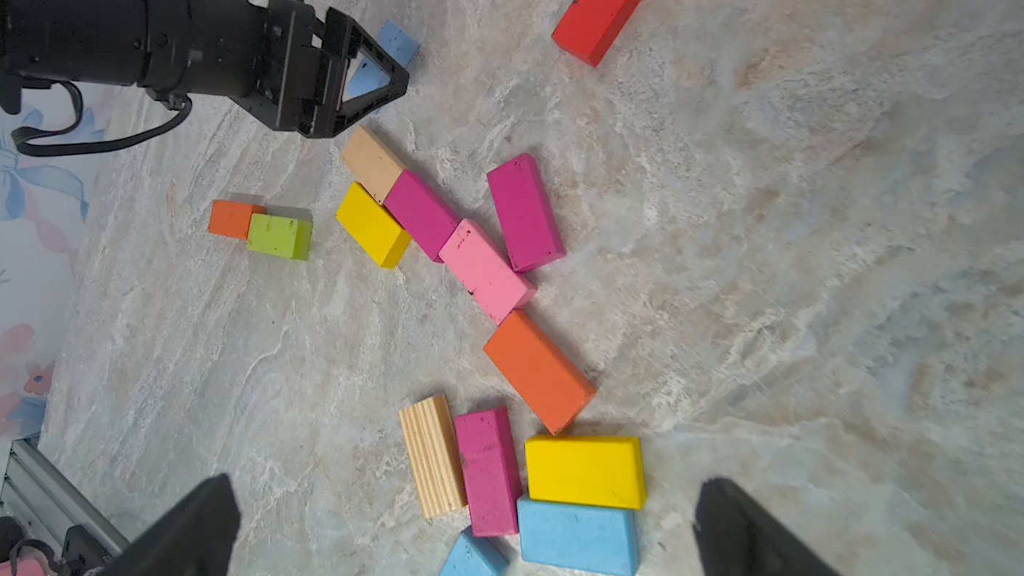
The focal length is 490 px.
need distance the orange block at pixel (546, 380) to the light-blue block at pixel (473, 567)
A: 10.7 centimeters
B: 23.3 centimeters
A
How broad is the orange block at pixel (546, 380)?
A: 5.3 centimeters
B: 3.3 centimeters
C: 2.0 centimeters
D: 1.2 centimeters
B
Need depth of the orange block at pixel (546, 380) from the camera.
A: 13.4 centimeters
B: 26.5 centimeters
B
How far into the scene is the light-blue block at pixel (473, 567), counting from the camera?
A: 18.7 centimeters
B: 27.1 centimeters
B
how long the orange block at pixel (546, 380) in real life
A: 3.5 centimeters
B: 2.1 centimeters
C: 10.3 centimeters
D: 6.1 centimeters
D
